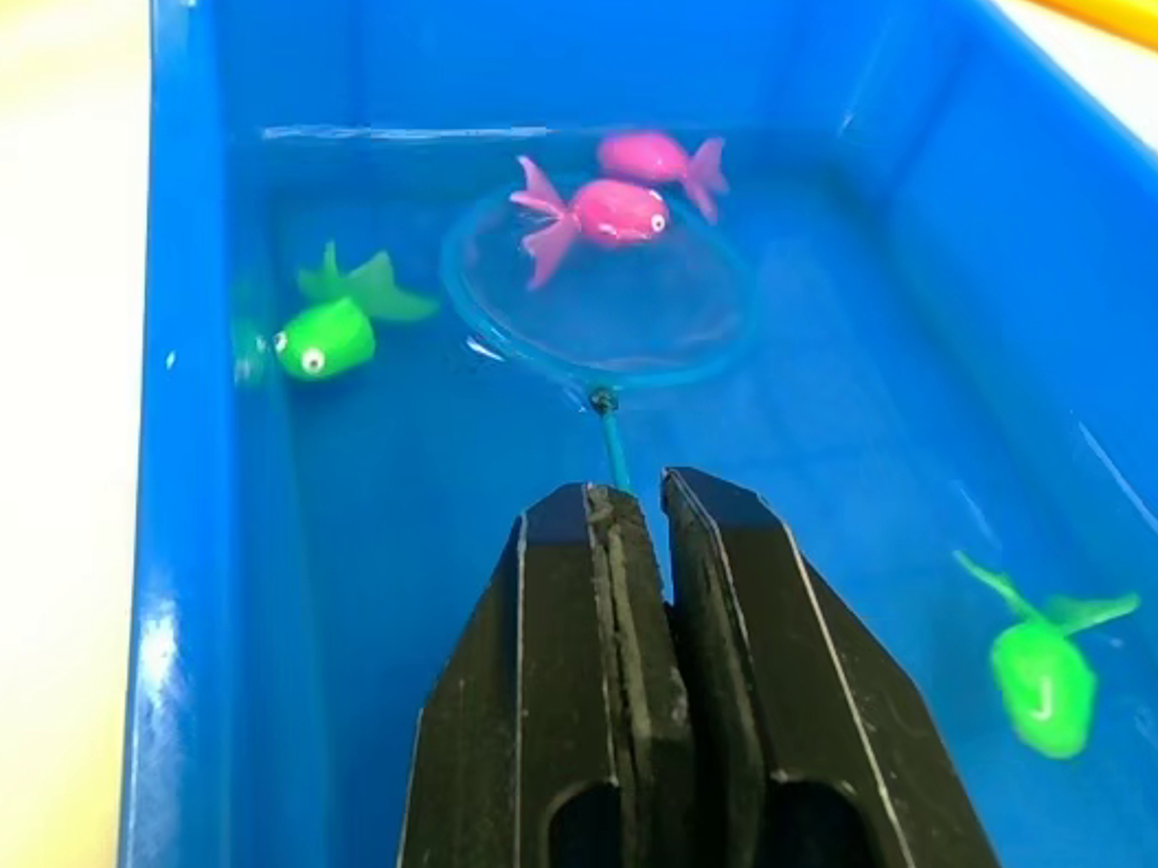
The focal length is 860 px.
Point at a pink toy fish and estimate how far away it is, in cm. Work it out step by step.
Position in the image: (652, 158)
Endpoints: (620, 135), (727, 185)
Apparent span = sqrt((727 - 620)**2 + (185 - 135)**2) = 118 px
Physical span ~ 3.5 cm
Distance = focal length * physical span / apparent span = 860 * 3.5 / 118 = 25.5 cm
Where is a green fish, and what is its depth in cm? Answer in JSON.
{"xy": [330, 336], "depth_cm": 17.4}
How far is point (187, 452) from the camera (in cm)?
10.4
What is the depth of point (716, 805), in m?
0.062
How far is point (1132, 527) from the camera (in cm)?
18.5
